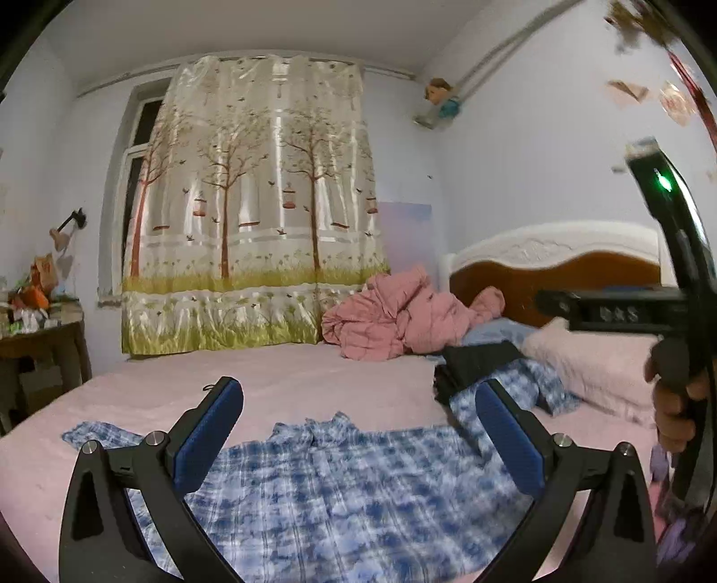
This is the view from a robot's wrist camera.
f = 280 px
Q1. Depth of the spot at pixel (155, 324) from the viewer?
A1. The camera is 1077 mm from the spot at pixel (155, 324).

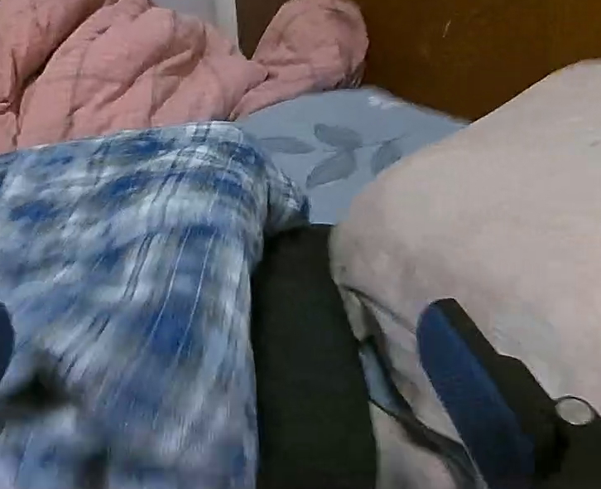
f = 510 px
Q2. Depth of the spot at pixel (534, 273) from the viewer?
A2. The camera is 198 mm from the spot at pixel (534, 273).

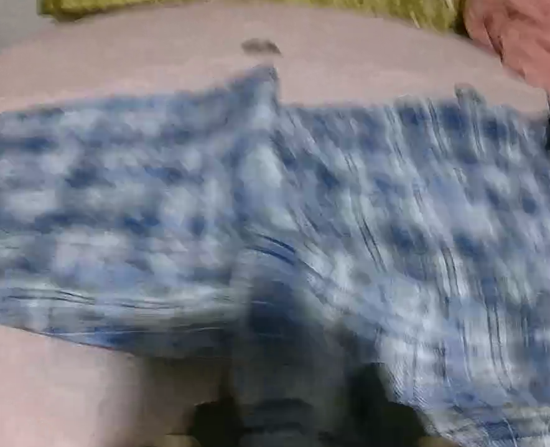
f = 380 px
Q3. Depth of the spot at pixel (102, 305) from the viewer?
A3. The camera is 135 mm from the spot at pixel (102, 305).

